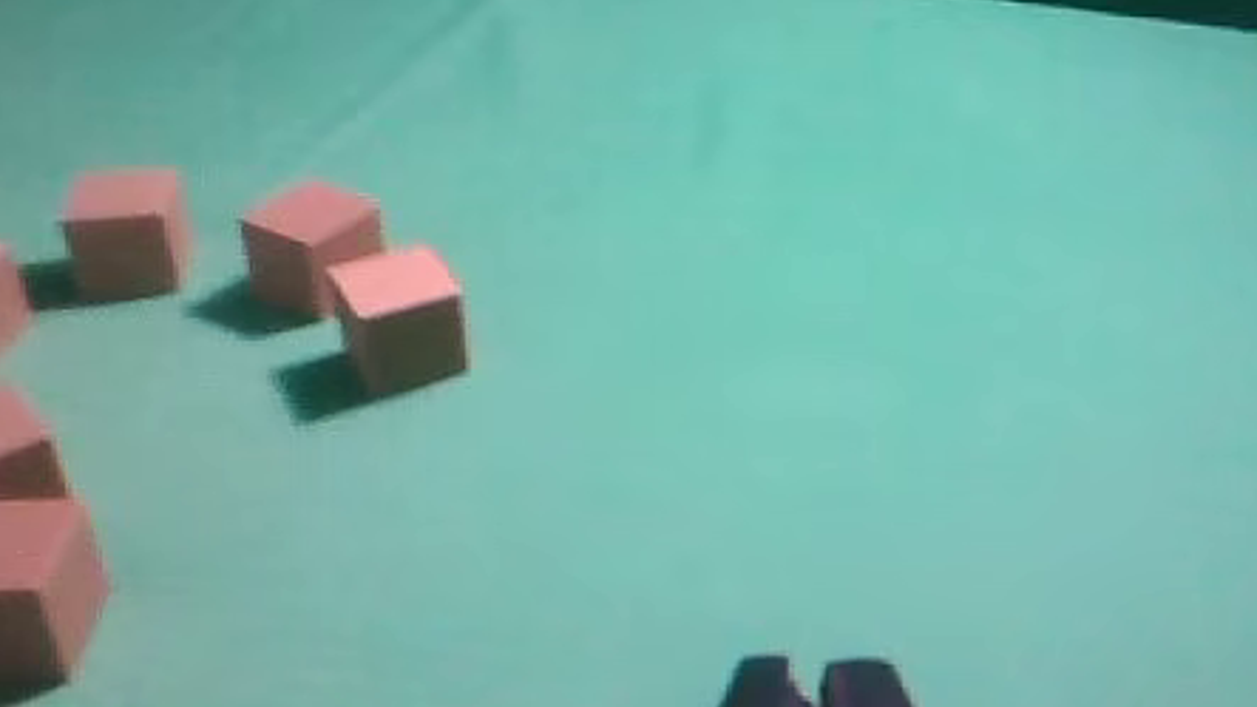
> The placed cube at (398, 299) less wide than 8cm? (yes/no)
yes
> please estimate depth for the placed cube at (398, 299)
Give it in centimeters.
about 40cm
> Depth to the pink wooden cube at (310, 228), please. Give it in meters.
about 0.43m
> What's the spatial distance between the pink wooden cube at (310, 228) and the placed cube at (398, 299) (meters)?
about 0.05m
